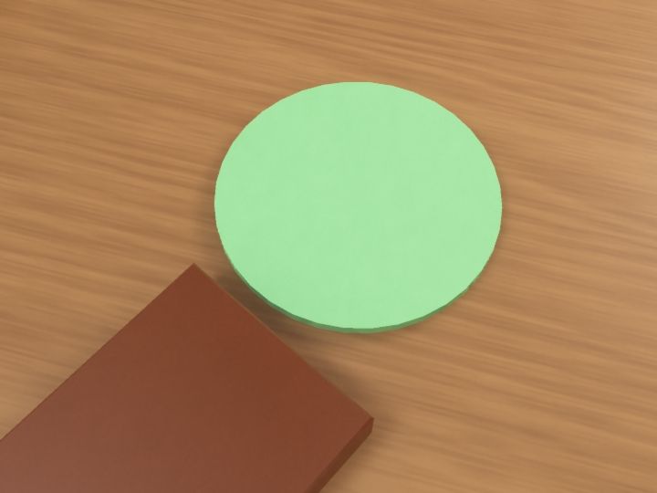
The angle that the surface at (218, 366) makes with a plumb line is 90°.
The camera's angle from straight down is 28°.
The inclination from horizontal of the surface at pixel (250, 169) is 0°.
